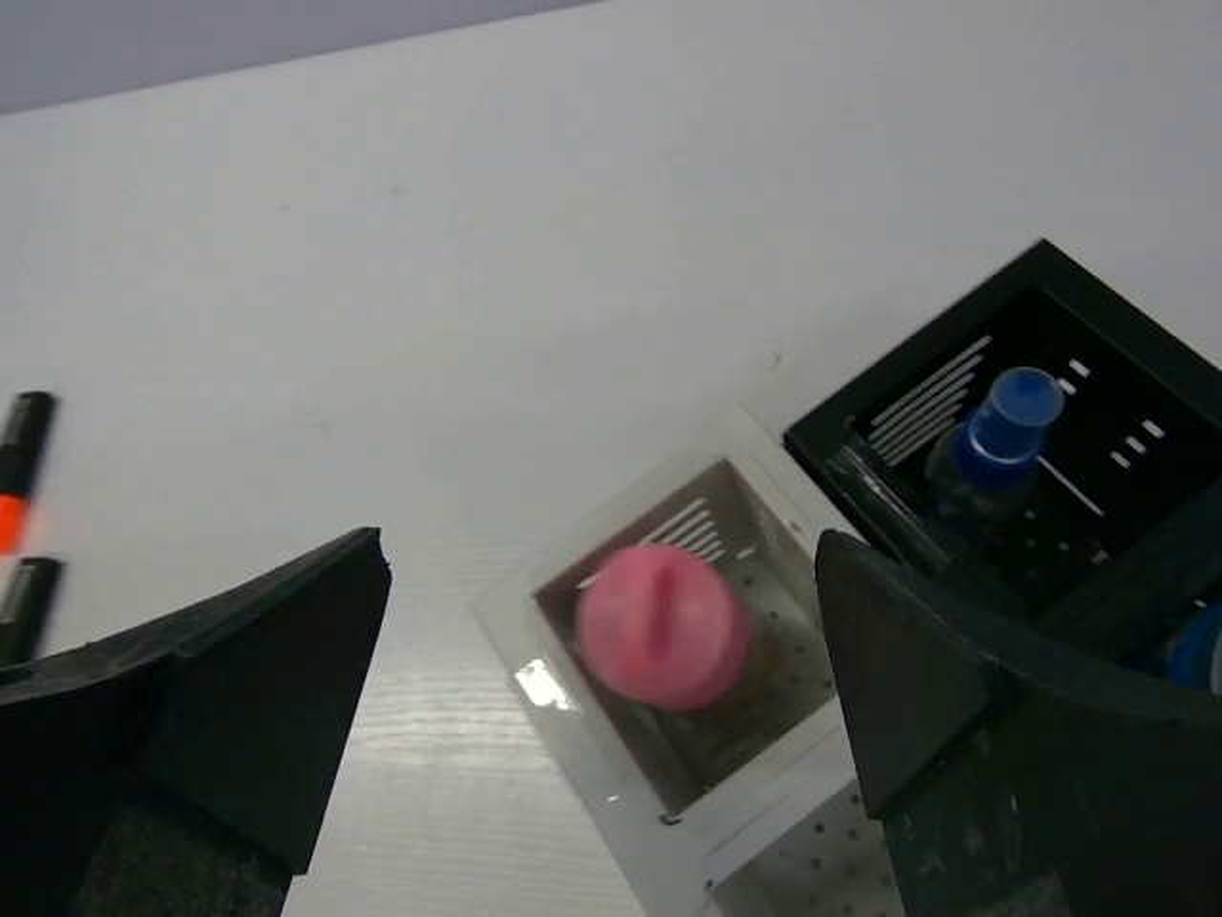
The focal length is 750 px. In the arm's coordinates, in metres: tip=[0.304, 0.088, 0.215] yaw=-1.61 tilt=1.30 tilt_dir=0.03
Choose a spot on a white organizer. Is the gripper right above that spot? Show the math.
White organizer: at (757, 831)
Going straight down, the gripper lands at: (647, 602)
Offset right in the picture ≈ 0.022 m
Offset up in the picture ≈ -0.053 m
Picture right, in the arm's axes = (cos(yaw), sin(yaw)) = (cos(-1.61), sin(-1.61)) = (-0.039, -0.999)
Picture up, in the arm's axes = (-sin(yaw), cos(yaw)) = (0.999, -0.039)
Move = offset right · picture right + offset up · picture up = 0.022 · (-0.039, -0.999) + (-0.053) · (0.999, -0.039) = (-0.054, -0.020) m
New position = tip + move = (0.304, 0.088) + (-0.054, -0.020) = (0.250, 0.068) m
Distance to move = √((-0.054)² + (-0.020)²) = 0.058 m
Lined up (within 0.02 m)? 0.058 ≥ 0.02, so no
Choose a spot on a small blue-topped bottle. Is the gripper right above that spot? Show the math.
Small blue-topped bottle: at (982, 467)
Going straight down, the gripper lands at: (647, 602)
Offset right in the picture ≈ 0.092 m
Offset up in the picture ≈ 0.043 m
Picture right, in the arm's axes = (cos(yaw), sin(yaw)) = (cos(-1.61), sin(-1.61)) = (-0.039, -0.999)
Picture up, in the arm's axes = (-sin(yaw), cos(yaw)) = (0.999, -0.039)
Move = offset right · picture right + offset up · picture up = 0.092 · (-0.039, -0.999) + 0.043 · (0.999, -0.039) = (0.039, -0.094) m
New position = tip + move = (0.304, 0.088) + (0.039, -0.094) = (0.343, -0.006) m
Distance to move = √(0.039² + (-0.094)²) = 0.102 m
Lined up (within 0.02 m)? 0.102 ≥ 0.02, so no
